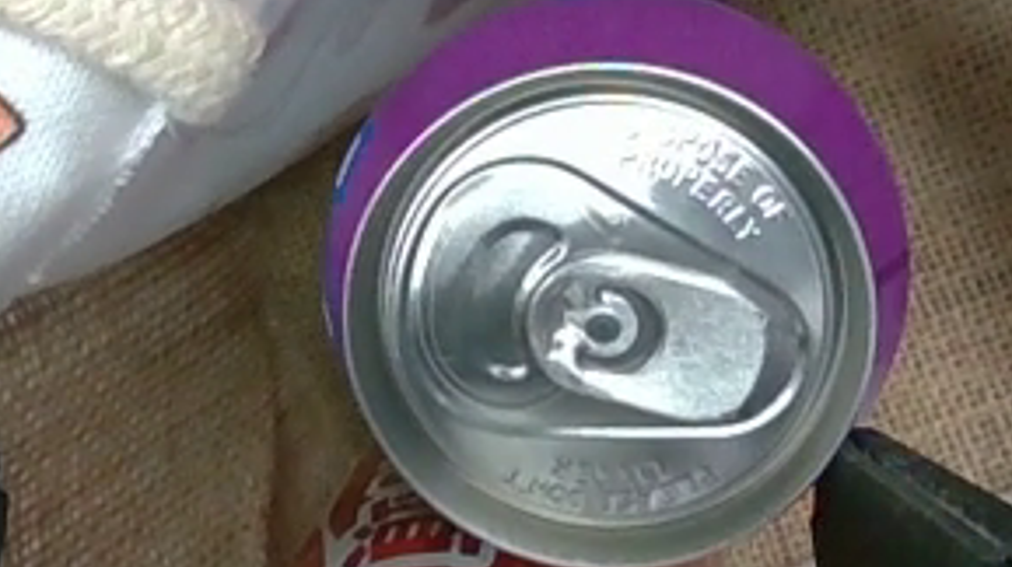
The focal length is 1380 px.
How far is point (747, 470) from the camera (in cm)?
14.3
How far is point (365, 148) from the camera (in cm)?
14.2
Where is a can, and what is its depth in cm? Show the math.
Position in the image: (621, 271)
Endpoints: (410, 480), (824, 67)
Apparent size = √((824 − 410)² + (480 − 67)²) = 585 px
Physical size ≈ 6.1 cm
Distance from the camera = focal length × physical size ÷ apparent size = 1380 × 6.1 ÷ 585 = 14.4 cm
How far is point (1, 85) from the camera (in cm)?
11.9
